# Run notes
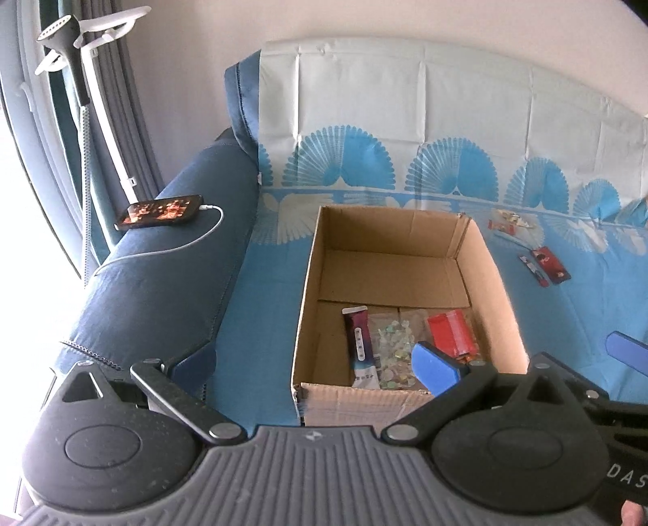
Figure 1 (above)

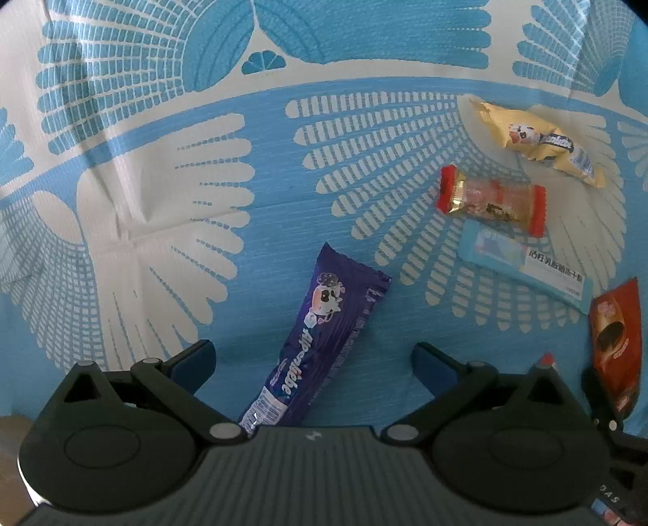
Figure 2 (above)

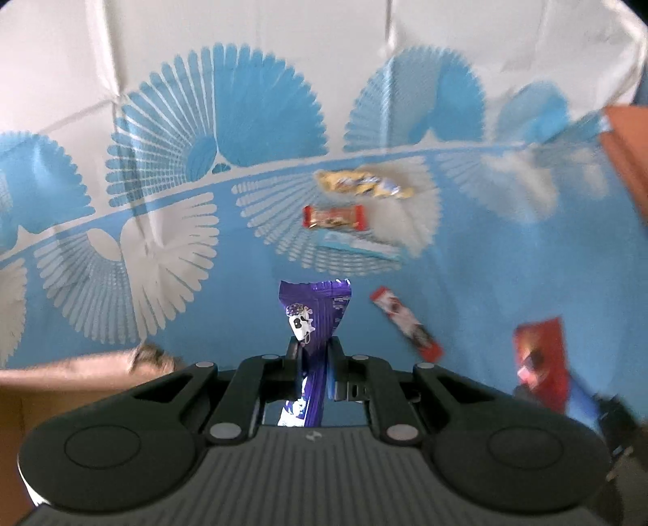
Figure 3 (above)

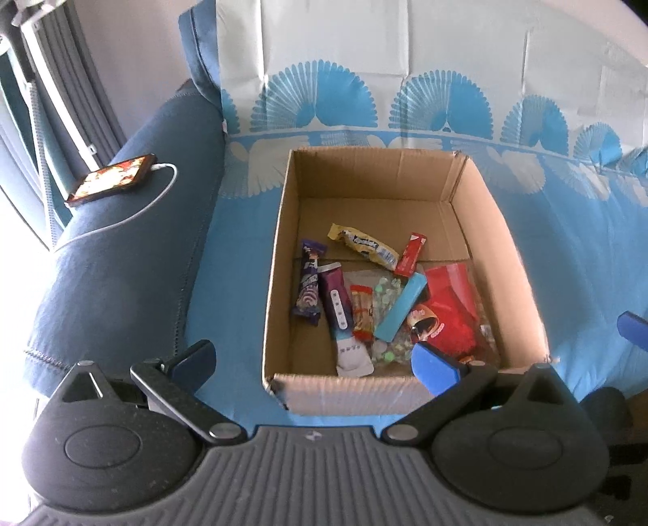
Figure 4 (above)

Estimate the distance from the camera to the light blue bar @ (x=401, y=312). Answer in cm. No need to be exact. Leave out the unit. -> 36
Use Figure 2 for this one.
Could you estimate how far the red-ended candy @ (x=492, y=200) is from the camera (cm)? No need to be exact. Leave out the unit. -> 15
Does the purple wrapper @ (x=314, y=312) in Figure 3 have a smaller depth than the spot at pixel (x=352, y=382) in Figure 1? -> Yes
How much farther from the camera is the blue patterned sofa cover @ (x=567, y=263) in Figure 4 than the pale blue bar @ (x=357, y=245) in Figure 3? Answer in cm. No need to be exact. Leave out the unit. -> 9
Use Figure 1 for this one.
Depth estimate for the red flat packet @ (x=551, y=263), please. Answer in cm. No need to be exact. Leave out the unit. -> 57
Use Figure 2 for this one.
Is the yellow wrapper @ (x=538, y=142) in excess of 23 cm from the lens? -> No
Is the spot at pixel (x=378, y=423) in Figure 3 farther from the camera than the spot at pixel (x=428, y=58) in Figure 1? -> No
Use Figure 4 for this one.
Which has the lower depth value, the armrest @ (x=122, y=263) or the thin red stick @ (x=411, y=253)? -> armrest
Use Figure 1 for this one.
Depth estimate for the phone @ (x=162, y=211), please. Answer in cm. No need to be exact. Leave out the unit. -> 47
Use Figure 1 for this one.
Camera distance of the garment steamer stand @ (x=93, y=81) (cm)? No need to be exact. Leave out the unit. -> 49
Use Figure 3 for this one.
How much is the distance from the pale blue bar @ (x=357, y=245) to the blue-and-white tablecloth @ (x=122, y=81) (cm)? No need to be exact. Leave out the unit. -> 33
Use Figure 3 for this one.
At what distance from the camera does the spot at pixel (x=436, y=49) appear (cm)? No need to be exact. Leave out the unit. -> 30
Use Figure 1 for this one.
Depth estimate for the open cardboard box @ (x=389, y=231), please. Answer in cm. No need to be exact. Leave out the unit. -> 55
